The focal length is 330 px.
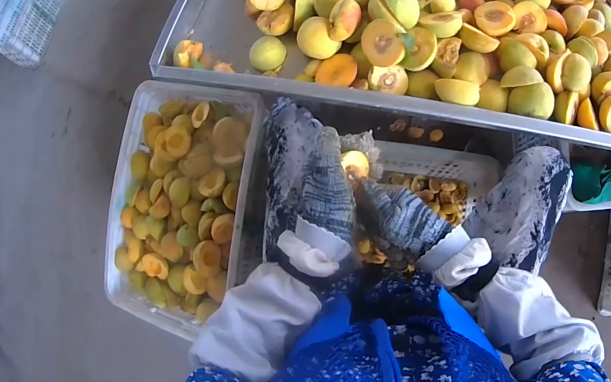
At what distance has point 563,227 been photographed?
2.513 feet

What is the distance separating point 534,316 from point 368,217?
0.718 ft

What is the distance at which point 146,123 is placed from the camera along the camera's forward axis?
798mm

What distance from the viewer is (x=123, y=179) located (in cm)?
75.6

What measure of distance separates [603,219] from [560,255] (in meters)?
0.182

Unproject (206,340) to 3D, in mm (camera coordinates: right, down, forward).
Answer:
(-112, 158, 317)

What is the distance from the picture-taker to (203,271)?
66.0 centimetres

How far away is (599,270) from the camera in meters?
0.689

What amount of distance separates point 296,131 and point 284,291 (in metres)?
0.237

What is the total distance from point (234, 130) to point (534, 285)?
61.2 centimetres

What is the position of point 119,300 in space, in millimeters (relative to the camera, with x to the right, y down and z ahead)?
(-495, 294, 734)

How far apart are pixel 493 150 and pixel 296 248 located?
687 mm

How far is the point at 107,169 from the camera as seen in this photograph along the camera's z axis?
111.7 centimetres

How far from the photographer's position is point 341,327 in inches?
11.72

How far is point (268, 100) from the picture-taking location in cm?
69.7

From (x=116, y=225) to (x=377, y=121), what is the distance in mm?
748

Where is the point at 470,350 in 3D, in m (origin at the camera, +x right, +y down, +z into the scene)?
(0.130, 0.145, 0.240)

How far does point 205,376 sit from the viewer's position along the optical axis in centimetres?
28.5
